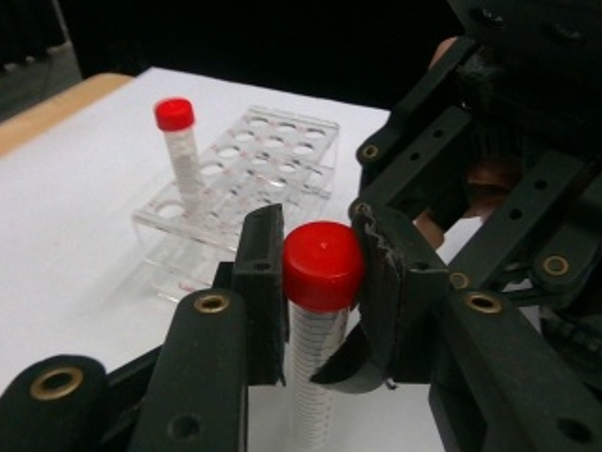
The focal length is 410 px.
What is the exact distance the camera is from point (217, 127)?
0.457m

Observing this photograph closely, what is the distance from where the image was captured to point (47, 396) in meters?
0.054

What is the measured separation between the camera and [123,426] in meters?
0.061

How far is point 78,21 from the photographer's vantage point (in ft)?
4.029

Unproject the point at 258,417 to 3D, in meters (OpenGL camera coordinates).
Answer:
(-0.023, -0.104, -0.222)

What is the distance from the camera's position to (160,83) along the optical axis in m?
0.538

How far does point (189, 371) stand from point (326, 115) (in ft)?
1.501

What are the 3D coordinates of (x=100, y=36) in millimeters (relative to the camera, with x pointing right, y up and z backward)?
(-638, 602, -1269)

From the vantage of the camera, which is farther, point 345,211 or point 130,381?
point 345,211

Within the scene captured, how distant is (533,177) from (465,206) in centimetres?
5.3

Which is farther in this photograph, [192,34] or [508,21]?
[192,34]

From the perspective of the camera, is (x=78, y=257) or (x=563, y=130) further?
(x=78, y=257)

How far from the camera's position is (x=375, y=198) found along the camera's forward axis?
0.137m

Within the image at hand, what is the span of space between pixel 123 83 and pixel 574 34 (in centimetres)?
59.9

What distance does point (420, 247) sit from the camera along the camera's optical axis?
0.080 meters

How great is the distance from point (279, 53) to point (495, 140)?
917 millimetres

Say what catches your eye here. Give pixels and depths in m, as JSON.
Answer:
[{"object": "tube", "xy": [313, 377], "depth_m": 0.108}]

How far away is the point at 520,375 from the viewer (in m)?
0.055
